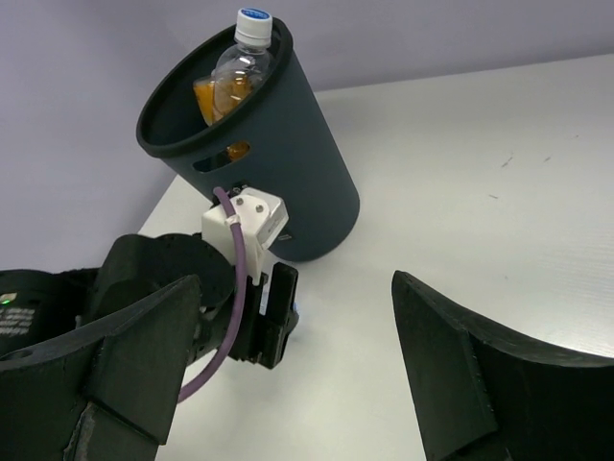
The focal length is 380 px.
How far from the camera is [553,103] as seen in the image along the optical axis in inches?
19.33

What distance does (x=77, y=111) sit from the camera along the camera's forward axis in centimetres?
68.5

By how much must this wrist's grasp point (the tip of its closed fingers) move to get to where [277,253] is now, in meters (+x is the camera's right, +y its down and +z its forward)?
(-0.037, 0.008, 0.368)

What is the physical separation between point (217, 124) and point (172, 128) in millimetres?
150

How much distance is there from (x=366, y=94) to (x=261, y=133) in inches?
15.44

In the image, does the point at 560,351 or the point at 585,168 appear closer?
the point at 560,351

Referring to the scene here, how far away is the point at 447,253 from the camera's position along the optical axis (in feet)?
1.440

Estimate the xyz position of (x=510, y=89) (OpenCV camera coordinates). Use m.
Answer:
(0.288, -0.204, 0.536)

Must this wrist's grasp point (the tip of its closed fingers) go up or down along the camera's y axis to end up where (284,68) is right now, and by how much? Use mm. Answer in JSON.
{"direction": "up", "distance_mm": 170}

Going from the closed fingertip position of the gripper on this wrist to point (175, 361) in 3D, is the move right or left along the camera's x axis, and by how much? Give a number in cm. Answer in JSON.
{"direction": "left", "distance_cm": 3.8}

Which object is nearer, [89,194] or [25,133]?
[25,133]

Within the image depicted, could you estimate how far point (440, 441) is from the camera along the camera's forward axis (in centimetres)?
9.7

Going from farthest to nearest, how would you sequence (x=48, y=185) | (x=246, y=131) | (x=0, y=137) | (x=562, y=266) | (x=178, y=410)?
(x=48, y=185) → (x=0, y=137) → (x=178, y=410) → (x=562, y=266) → (x=246, y=131)

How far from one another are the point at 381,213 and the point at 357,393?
0.233m

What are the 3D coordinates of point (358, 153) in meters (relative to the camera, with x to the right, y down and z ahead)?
(0.079, -0.127, 0.604)

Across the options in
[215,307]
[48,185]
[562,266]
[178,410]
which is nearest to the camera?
[215,307]

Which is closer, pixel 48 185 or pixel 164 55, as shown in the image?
pixel 48 185

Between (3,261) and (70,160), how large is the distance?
0.204 m

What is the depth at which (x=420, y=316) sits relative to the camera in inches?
4.43

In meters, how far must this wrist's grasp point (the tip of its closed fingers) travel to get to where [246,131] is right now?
0.230

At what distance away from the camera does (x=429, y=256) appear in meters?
0.446

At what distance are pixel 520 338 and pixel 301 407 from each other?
37.5cm

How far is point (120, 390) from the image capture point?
87 mm

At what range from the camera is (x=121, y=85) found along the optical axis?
2.435 feet

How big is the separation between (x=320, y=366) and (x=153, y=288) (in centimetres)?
27.5

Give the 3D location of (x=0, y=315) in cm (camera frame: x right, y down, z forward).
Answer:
(-17.3, 4.6, 21.0)

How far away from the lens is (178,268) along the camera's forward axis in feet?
0.718
